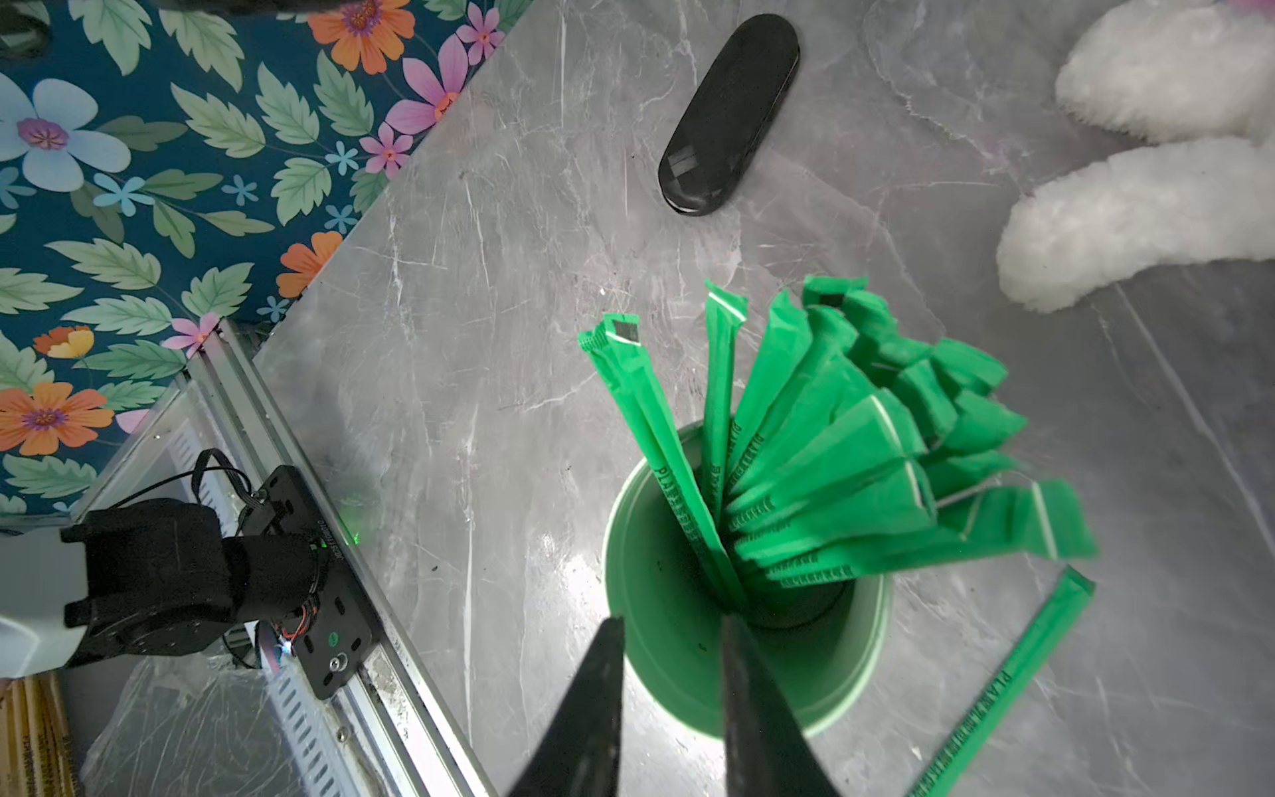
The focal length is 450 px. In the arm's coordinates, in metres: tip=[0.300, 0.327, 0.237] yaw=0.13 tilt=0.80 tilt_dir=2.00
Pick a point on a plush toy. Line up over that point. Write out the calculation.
Plush toy: pixel (1166, 76)
Where the gripper would land: (755, 567)
Gap right in the image ≈ 0.237 m
Gap up in the image ≈ 0.243 m
Image right, in the arm's axes = (cos(yaw), sin(yaw)) = (cos(0.13), sin(0.13)) = (0.992, 0.130)
Image up, in the arm's axes = (-sin(yaw), cos(yaw)) = (-0.130, 0.992)
Move = gap right * image right + gap up * image up = 0.237 * (0.992, 0.130) + 0.243 * (-0.130, 0.992) = (0.204, 0.272) m
New position = tip + move = (0.300, 0.327) + (0.204, 0.272) = (0.504, 0.599) m
Distance to move = sqrt(0.204^2 + 0.272^2) = 0.340 m
Already lined up (within 0.02 m)? 0.340 >= 0.02, so no
